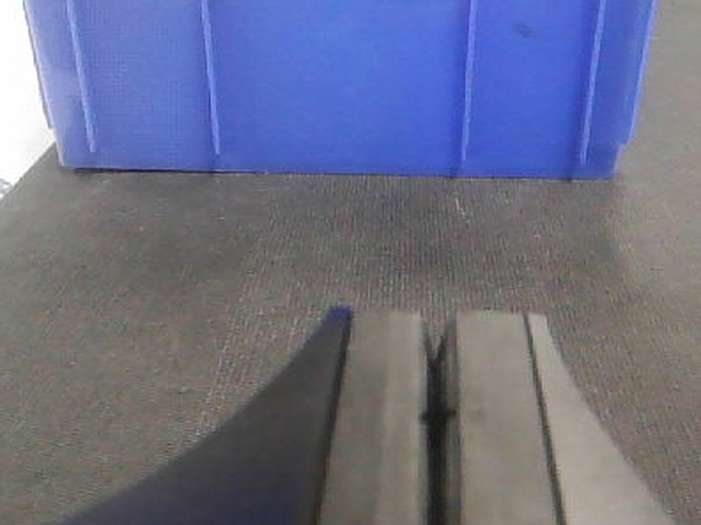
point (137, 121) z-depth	46.9 cm
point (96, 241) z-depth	42.0 cm
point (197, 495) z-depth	7.6 cm
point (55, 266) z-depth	40.2 cm
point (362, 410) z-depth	9.2 cm
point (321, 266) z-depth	40.3 cm
